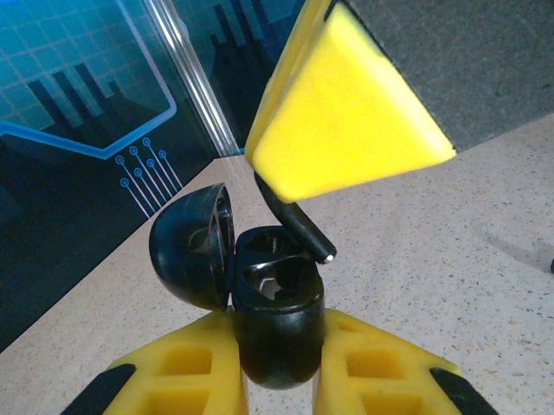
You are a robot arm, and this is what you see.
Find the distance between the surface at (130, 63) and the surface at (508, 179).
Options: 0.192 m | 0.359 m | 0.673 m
0.673 m
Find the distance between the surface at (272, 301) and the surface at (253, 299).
0.004 m
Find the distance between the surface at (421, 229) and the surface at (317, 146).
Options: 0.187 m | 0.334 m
0.334 m
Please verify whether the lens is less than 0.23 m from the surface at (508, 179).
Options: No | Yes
No
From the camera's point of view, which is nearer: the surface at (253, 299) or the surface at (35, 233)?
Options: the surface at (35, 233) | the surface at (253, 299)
the surface at (253, 299)
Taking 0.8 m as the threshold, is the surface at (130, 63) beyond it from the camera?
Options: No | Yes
No
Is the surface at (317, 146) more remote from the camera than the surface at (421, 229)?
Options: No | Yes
No
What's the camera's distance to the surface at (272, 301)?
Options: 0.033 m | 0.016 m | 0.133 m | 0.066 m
0.066 m
